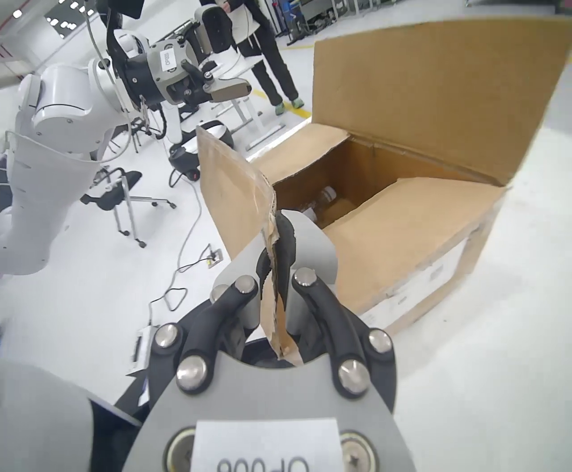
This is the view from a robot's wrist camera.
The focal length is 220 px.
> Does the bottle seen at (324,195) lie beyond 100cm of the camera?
No
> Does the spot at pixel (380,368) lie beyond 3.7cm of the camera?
Yes
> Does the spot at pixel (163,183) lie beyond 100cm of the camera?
Yes
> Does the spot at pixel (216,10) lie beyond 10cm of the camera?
Yes
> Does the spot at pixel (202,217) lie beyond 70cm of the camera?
Yes
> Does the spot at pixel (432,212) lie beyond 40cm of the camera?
No
